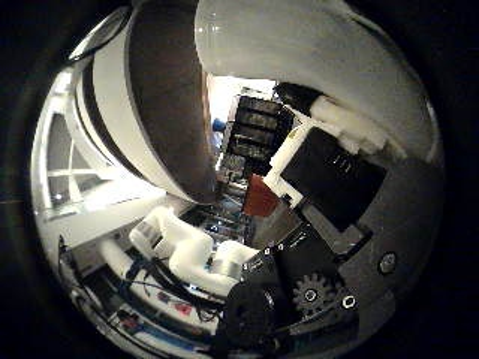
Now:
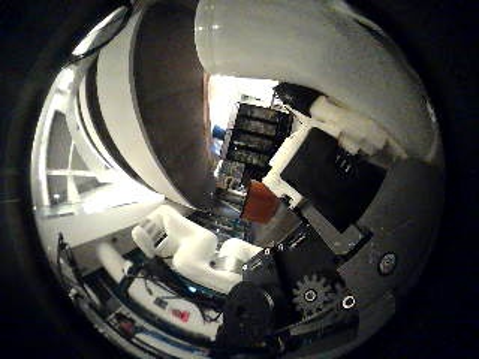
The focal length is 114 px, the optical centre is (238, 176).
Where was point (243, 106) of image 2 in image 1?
[243, 99]
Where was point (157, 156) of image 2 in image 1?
[157, 153]
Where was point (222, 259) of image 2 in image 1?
[218, 262]
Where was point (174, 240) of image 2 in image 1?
[170, 242]
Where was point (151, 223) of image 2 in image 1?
[148, 226]
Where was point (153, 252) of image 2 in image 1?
[151, 253]
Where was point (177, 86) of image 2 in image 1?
[174, 80]
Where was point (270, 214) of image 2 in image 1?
[271, 209]
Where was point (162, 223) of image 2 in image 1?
[158, 225]
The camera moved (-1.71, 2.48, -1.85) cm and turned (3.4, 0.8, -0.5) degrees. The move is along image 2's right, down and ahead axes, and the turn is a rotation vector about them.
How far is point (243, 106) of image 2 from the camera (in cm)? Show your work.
In image 1: (243, 99)
Lens distortion: too large to triangulate
Estimated depth ≈ 311.6 cm
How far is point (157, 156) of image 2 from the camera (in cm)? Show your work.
In image 1: (157, 153)
Lens distortion: too large to triangulate
Estimated depth ≈ 161.8 cm
